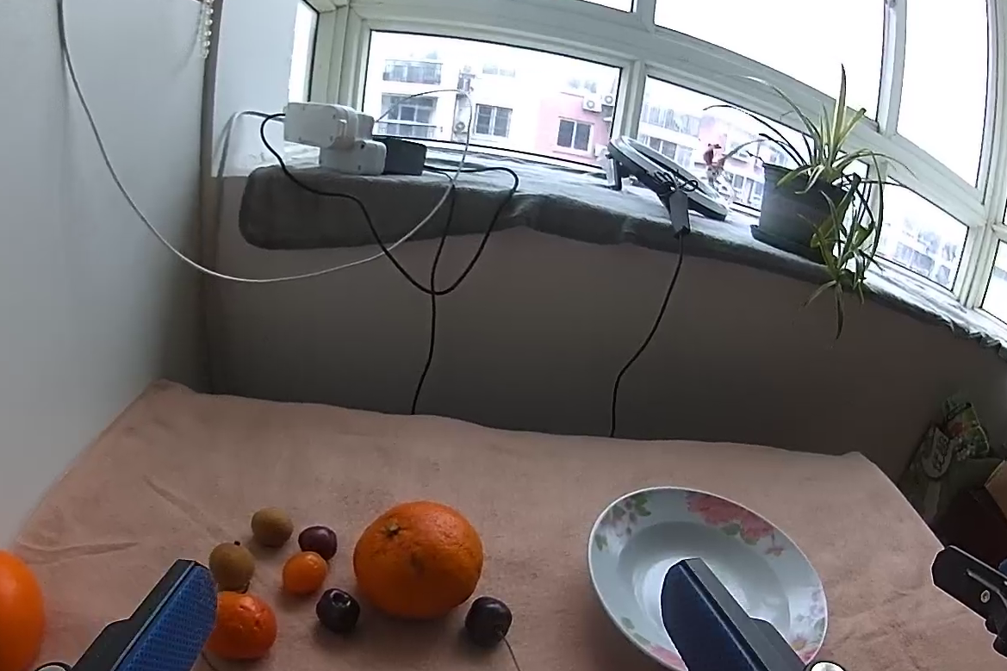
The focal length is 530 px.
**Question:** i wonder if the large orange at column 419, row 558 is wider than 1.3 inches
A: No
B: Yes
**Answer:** B

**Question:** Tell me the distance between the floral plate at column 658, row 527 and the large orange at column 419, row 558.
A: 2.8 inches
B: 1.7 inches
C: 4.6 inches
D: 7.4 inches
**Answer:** D

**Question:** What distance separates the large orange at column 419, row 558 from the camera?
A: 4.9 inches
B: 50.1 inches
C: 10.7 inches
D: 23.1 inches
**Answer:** C

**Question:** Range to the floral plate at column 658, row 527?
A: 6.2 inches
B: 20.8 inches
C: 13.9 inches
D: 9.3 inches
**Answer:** C

